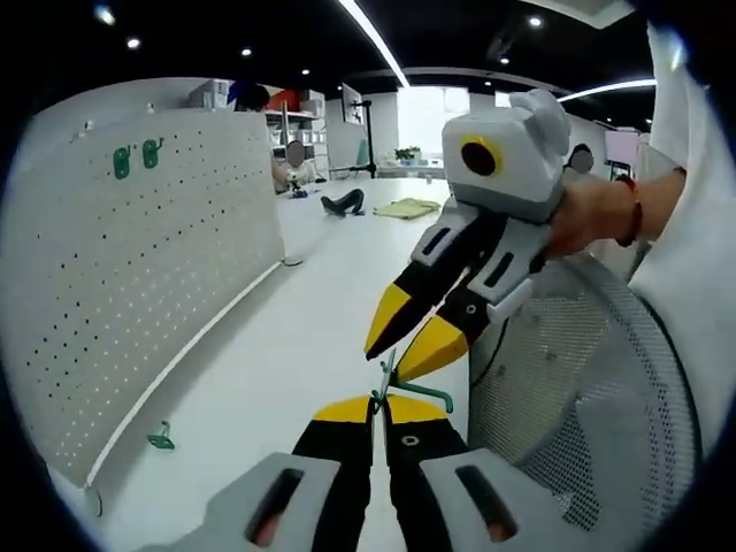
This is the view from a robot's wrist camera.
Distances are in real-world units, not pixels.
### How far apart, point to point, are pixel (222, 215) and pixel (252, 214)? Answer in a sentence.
I'd say 8.5 cm.

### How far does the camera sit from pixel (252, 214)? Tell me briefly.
Estimated at 45.1 cm.

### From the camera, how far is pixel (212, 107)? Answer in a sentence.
Pixel (212, 107) sits about 167.7 cm away.

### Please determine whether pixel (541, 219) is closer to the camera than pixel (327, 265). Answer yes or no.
yes

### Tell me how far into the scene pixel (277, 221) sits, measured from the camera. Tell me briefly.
Roughly 54.1 cm from the viewpoint.

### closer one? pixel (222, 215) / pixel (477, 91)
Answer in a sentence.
Pixel (222, 215) is nearer.

